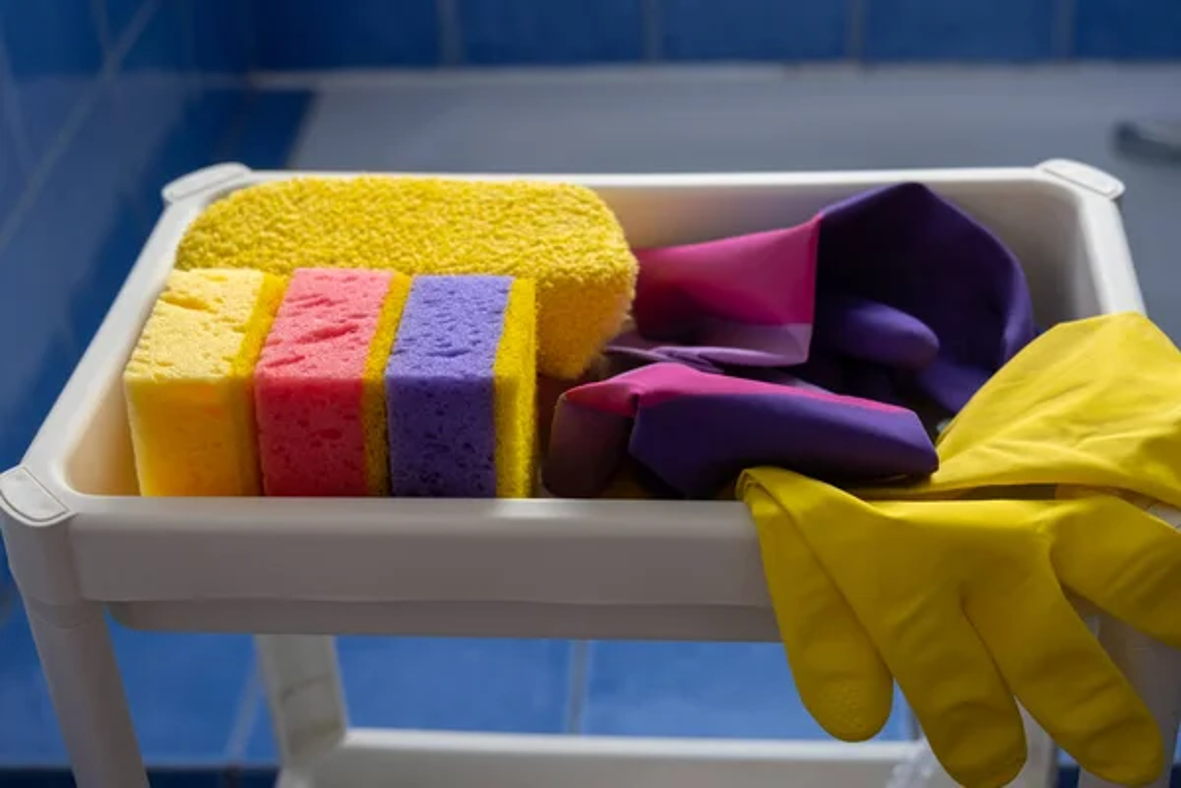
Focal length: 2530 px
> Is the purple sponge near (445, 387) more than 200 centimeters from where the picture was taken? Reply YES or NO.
NO.
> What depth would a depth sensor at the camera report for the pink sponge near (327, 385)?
Roughly 73.5 centimeters.
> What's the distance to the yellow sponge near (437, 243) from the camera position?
Roughly 81.7 centimeters.
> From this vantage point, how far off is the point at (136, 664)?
Roughly 111.6 centimeters.
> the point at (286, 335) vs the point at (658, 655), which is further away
The point at (658, 655).
